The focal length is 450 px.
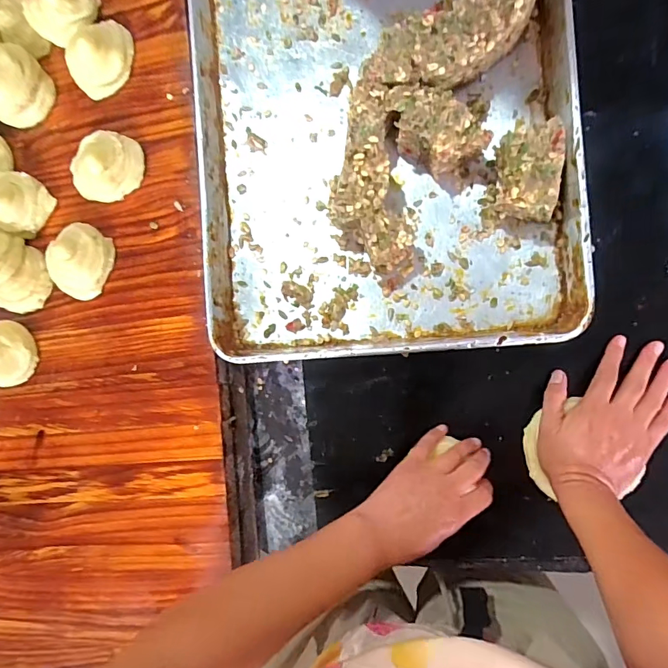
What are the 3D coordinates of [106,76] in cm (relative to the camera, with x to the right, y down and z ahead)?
(-27.2, -30.7, 53.2)

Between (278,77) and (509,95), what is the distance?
27.3 centimetres

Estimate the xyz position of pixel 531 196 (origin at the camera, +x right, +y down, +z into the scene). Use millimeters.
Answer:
(194, -135, 437)

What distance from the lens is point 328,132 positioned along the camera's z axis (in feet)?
1.741

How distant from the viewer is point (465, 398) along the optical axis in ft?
1.655

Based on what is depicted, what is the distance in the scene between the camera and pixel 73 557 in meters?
0.541

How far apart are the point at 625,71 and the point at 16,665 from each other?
1006 mm

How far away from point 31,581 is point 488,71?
32.71 inches

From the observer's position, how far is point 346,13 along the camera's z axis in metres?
0.532

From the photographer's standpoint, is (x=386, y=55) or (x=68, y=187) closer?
(x=386, y=55)

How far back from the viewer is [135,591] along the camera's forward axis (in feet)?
1.726

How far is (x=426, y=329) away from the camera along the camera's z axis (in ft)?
1.644

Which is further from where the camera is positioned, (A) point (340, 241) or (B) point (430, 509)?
(A) point (340, 241)

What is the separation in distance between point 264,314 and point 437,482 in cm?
27.1

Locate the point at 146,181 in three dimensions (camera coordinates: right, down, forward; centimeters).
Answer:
(-22.6, -18.4, 53.7)

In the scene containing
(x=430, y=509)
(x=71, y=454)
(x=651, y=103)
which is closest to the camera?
(x=430, y=509)

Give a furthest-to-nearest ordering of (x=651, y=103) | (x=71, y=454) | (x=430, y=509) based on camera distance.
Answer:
1. (x=71, y=454)
2. (x=651, y=103)
3. (x=430, y=509)

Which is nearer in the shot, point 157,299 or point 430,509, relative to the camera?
point 430,509

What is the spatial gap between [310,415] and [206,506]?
15.6cm

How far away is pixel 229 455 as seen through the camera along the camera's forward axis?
0.524 m

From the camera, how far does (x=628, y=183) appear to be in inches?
18.66

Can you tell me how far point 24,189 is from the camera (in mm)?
551

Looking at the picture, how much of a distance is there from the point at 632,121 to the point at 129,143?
0.562m
